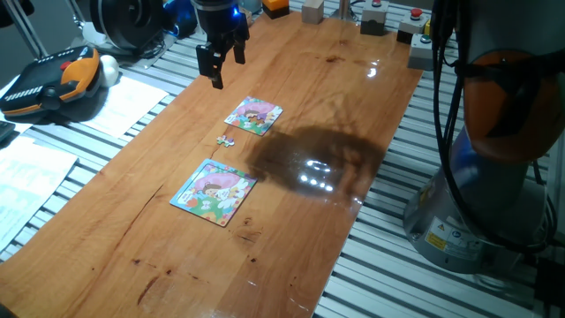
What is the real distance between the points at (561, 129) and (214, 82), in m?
0.57
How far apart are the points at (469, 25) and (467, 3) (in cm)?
2.6
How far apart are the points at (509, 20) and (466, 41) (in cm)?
5.7
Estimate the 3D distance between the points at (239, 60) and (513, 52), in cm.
53.7
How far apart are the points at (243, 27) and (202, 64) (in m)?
0.13
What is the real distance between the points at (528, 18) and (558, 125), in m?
0.14
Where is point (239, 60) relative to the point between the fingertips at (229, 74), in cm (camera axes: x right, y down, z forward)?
1.8, -3.4, 1.9
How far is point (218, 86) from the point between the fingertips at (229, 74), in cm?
5.4
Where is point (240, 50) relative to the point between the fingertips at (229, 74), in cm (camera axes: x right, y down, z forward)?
2.2, -4.9, -0.2
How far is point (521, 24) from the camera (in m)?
0.46
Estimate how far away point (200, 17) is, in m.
0.72
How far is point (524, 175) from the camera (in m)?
0.54
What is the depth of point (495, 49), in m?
0.48
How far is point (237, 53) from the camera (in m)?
0.85
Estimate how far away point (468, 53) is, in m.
0.51
